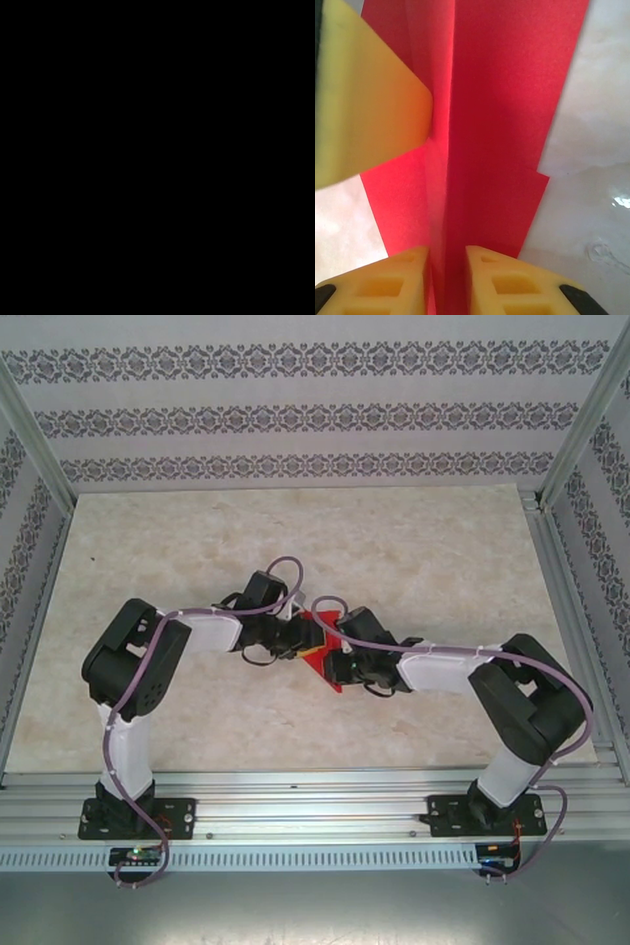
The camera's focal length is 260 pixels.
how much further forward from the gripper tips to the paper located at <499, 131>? 19 millimetres.
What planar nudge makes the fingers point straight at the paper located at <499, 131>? Right 18 millimetres, up 41 millimetres.
